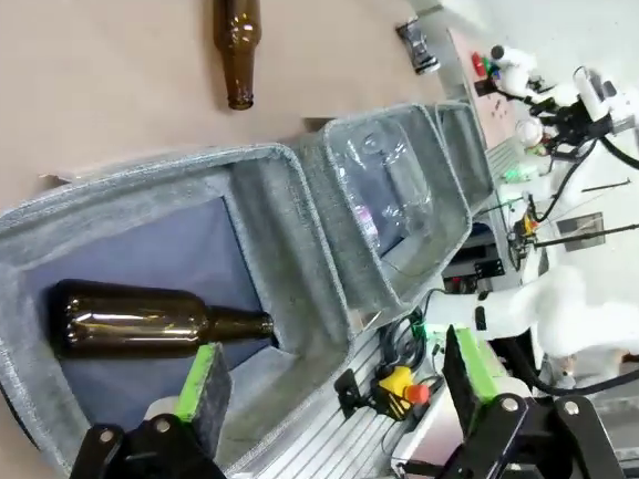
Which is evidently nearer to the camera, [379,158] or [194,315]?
[194,315]

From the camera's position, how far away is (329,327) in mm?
397

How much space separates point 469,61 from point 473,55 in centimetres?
14.3

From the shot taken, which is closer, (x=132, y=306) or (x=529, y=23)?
(x=132, y=306)

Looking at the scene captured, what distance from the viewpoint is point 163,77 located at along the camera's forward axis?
1.145 feet

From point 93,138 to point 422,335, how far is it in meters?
0.801

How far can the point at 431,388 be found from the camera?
90.9 cm

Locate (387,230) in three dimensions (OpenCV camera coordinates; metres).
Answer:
(0.104, -0.014, 0.611)

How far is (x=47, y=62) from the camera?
25.6cm

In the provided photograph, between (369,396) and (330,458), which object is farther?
(369,396)

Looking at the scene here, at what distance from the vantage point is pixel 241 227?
15.59 inches

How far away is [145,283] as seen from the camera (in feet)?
1.024

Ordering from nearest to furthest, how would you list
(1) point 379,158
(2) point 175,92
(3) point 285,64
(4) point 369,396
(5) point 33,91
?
(5) point 33,91
(2) point 175,92
(3) point 285,64
(1) point 379,158
(4) point 369,396

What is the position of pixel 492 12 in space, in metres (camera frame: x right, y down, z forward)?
(1.441, -1.900, 2.772)

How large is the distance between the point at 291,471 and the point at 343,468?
5.56 inches

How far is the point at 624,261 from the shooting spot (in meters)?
2.595

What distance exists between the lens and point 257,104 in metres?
0.448

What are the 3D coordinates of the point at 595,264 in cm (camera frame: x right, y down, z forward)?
(225.8, 20.7, 275.1)

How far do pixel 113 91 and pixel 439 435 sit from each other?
901 millimetres

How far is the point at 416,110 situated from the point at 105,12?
0.464m

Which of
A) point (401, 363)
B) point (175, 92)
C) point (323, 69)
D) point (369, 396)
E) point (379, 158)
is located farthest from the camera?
point (401, 363)

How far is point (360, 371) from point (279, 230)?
0.463 meters

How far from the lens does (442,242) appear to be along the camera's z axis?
0.607 m
